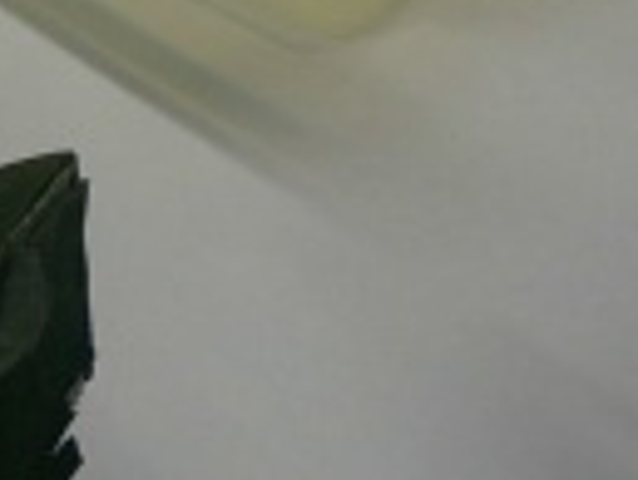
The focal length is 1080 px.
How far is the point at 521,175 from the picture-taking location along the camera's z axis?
181mm

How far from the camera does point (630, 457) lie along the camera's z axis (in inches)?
6.19

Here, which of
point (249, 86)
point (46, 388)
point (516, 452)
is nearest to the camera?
point (46, 388)

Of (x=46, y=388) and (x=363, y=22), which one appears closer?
(x=46, y=388)

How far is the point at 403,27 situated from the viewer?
0.658ft

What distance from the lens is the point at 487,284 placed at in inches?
6.89

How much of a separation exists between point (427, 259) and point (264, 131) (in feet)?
0.141

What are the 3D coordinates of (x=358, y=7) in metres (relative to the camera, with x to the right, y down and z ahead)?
(0.008, -0.045, 0.206)

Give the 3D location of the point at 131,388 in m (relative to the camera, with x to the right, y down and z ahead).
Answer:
(-0.032, 0.025, 0.190)

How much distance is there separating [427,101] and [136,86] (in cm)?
6.2

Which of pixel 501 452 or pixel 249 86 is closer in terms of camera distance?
pixel 501 452

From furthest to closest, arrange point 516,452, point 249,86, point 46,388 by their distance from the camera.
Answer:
point 249,86
point 516,452
point 46,388

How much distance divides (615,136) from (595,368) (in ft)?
0.131

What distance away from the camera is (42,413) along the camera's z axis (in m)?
0.087

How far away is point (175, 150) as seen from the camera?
207 mm

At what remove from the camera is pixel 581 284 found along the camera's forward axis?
17.0 cm

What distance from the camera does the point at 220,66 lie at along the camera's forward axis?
212 mm

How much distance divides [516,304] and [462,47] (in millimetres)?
51

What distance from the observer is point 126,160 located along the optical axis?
21.1 centimetres

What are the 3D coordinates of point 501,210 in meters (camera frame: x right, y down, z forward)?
(0.031, -0.005, 0.179)

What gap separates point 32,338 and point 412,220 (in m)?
0.109

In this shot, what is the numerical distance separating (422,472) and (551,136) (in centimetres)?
6.0
